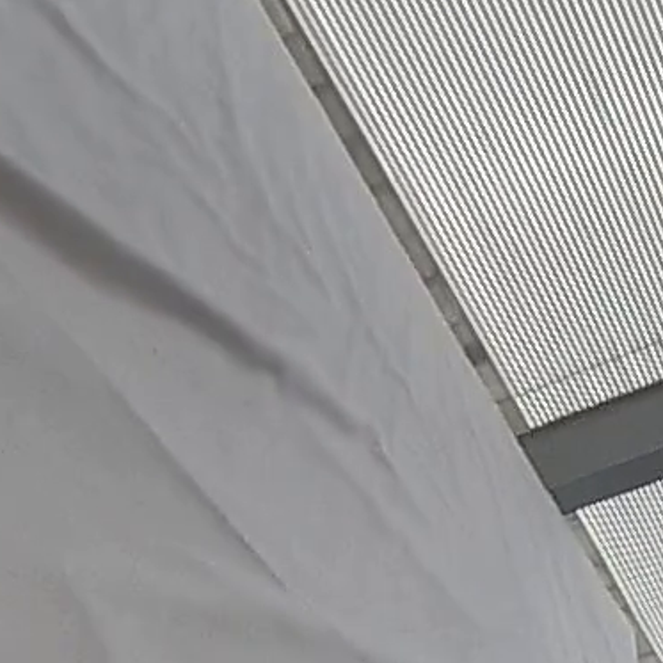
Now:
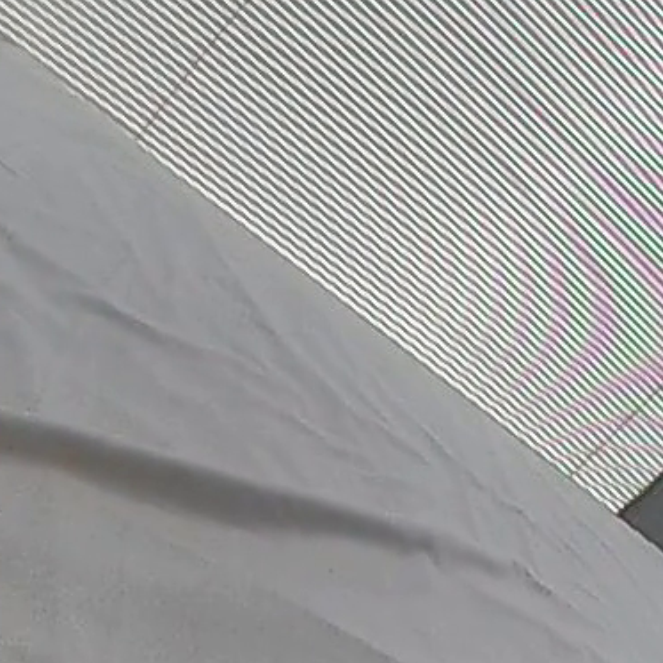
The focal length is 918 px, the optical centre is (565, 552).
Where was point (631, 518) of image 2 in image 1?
[530, 440]
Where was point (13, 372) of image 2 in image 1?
out of view
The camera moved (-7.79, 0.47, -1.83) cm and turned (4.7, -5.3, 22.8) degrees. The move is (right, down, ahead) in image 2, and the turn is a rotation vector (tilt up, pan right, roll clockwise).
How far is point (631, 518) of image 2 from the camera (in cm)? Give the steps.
Same point in image 1: (530, 440)
Lens distortion: small
With the camera's turn undone = (530, 440) rotated by (-4.7, 5.3, -22.8) degrees = (587, 519)
Shift in x = 587 - 631 = -44 px
Pixels from centre = 587 - 565 = 22 px
Depth = (focal length * move right - pixels from centre * move ahead) / shift = (918 * (-7.79) - 22 * (-1.83)) / (-44) = (-7151.22 - (-40.26)) / (-44) = -7110.96 / (-44) = 161.6 cm
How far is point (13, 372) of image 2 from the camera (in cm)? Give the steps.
Same point in image 1: out of view, so can't triangulate
Depth: about 47.1 cm
